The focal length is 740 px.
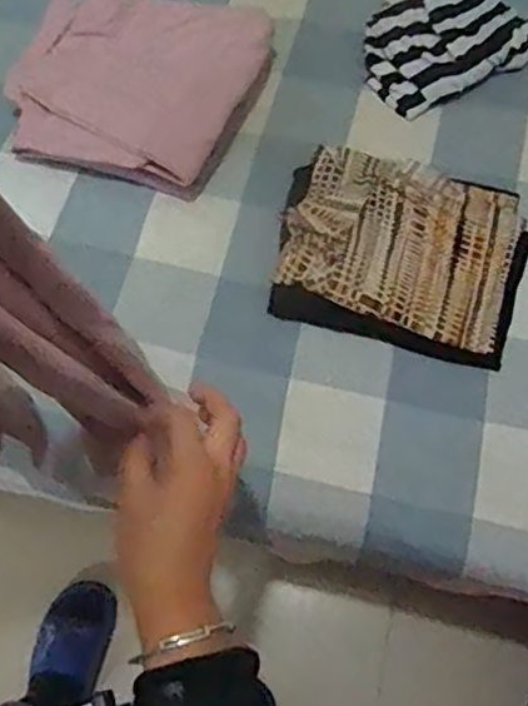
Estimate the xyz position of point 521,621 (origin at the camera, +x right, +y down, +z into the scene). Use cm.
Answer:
(37.7, 39.1, 112.1)

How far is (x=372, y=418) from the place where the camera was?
0.773 m

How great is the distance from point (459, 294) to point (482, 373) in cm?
8.8

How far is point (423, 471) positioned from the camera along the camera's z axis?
0.767 meters

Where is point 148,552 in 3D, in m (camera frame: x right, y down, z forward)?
(-0.069, 0.117, 0.448)

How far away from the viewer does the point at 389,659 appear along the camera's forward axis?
45.99 inches

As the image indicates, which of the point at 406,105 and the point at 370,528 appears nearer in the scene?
the point at 370,528

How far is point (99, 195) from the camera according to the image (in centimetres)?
86.0

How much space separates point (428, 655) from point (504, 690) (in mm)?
121

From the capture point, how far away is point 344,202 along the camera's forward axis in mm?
816

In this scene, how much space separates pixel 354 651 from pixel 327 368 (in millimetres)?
602

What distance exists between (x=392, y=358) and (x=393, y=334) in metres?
0.026

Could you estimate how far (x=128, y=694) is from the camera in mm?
430

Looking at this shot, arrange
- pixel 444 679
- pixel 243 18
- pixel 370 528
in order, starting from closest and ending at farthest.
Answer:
pixel 370 528
pixel 243 18
pixel 444 679

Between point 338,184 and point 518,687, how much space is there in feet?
2.632

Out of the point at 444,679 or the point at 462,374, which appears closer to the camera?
the point at 462,374

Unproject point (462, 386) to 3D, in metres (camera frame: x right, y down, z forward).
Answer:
(0.206, 0.033, 0.774)

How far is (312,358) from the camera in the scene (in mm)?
783

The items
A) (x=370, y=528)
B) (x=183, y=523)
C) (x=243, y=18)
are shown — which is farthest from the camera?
(x=243, y=18)

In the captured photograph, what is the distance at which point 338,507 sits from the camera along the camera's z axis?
0.776 meters

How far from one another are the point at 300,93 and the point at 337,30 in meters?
0.109

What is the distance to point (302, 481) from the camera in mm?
777

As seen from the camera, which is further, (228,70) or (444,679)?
(444,679)
